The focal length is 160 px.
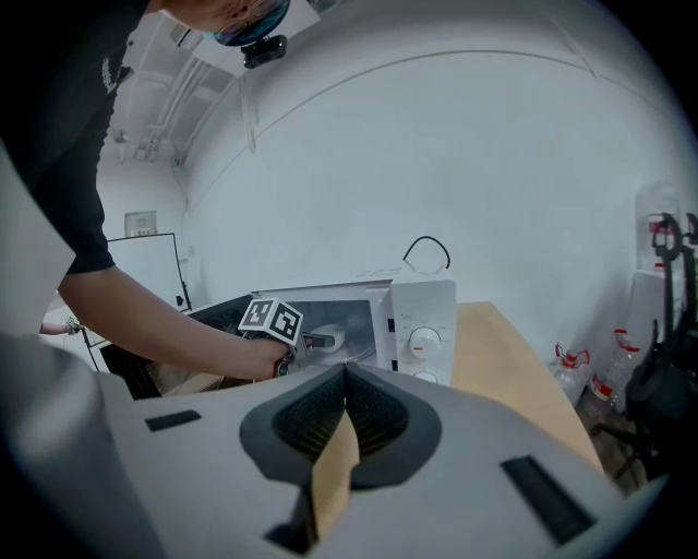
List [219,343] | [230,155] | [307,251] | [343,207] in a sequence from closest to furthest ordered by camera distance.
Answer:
[219,343], [343,207], [307,251], [230,155]

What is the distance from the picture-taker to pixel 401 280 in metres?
0.20

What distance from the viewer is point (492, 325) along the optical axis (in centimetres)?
42.1

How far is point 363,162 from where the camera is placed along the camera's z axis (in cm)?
70.0

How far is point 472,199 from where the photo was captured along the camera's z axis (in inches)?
21.97

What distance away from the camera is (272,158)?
35.38 inches

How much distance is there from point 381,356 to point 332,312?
1.186ft

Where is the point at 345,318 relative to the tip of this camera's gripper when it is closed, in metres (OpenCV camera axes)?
(-0.007, 0.088, 0.474)

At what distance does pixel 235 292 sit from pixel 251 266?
16.53 inches

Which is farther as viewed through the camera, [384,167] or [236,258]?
[236,258]

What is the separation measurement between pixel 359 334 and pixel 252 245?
3.559 feet

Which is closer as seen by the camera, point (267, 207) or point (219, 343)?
point (219, 343)

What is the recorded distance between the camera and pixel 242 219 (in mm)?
1120

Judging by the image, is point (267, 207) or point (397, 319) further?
point (267, 207)

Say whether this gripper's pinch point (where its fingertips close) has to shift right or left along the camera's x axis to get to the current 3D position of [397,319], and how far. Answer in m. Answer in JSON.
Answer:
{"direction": "right", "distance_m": 0.068}

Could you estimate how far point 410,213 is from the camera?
2.223 feet

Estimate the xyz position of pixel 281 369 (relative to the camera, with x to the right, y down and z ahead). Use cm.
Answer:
(-12.1, 16.3, 26.3)

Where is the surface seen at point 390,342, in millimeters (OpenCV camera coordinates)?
(65, 98, 241)

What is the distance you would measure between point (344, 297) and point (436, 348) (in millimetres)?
151

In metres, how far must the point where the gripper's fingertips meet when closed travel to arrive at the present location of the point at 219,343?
0.20

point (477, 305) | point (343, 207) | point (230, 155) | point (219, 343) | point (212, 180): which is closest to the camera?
point (219, 343)

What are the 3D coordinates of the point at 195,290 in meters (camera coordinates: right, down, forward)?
(-2.205, 0.171, 1.860)

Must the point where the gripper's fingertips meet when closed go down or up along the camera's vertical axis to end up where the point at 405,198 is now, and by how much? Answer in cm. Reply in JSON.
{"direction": "up", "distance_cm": 41.4}

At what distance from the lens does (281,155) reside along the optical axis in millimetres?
865

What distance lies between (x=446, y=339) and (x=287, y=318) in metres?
0.25

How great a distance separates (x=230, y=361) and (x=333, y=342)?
227 millimetres

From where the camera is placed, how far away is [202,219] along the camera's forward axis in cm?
142.6
